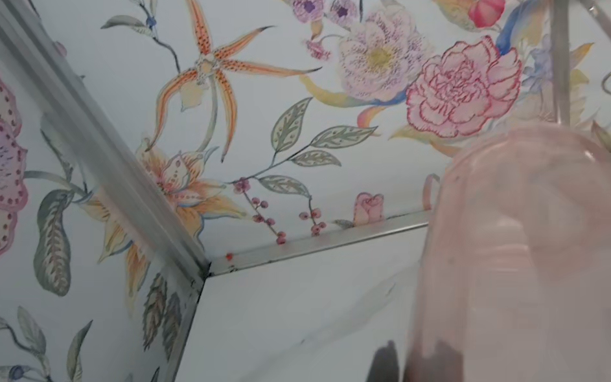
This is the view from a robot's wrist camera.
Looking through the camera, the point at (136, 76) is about 56cm away.
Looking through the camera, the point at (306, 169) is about 63cm away.
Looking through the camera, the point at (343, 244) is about 66cm away.
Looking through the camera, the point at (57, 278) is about 55cm away.
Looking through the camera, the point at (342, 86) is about 54cm away.
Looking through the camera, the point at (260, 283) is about 65cm away.
